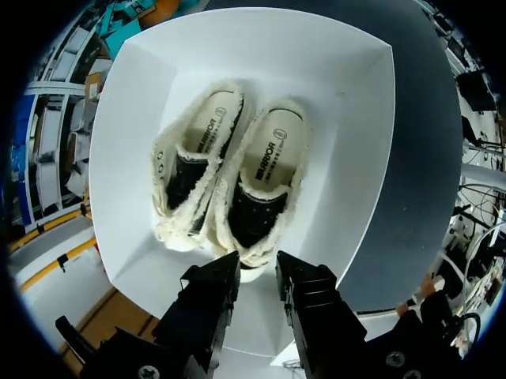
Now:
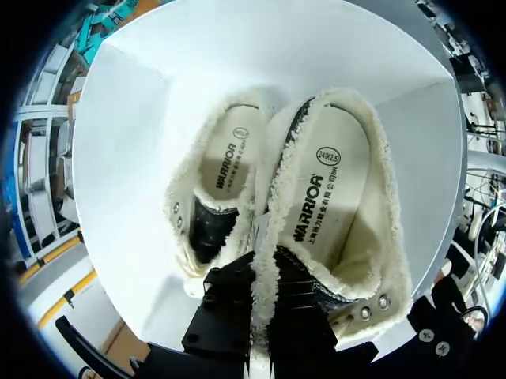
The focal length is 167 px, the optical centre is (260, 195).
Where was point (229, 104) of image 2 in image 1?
[214, 89]
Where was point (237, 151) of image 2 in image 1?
[216, 125]
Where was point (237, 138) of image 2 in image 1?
[217, 115]
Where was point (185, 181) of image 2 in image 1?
[170, 137]
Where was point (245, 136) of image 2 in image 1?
[223, 114]
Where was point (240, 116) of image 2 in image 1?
[222, 99]
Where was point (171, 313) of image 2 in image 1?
[143, 265]
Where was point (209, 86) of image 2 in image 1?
[206, 76]
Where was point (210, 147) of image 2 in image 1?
[196, 119]
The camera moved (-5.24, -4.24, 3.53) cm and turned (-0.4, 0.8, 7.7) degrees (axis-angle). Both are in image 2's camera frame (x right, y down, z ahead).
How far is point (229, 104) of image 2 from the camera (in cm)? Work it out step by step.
Match in image 1: (214, 89)
Lens distortion: too large to triangulate
Depth by eye ~ 15.0 cm
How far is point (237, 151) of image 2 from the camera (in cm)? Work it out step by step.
Match in image 1: (216, 125)
Lens distortion: too large to triangulate
Depth by eye ~ 17.4 cm
